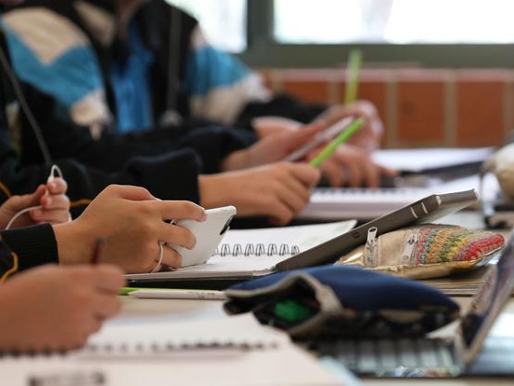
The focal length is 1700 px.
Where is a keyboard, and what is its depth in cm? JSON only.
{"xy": [394, 356], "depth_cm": 136.9}
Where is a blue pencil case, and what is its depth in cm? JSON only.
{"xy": [342, 303], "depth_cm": 137.4}
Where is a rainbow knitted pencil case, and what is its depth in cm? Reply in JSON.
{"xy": [426, 250], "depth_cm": 165.4}
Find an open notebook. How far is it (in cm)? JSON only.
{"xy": [253, 251], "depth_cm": 179.6}
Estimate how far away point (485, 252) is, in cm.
166.0
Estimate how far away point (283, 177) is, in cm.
209.8
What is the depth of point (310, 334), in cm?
141.1
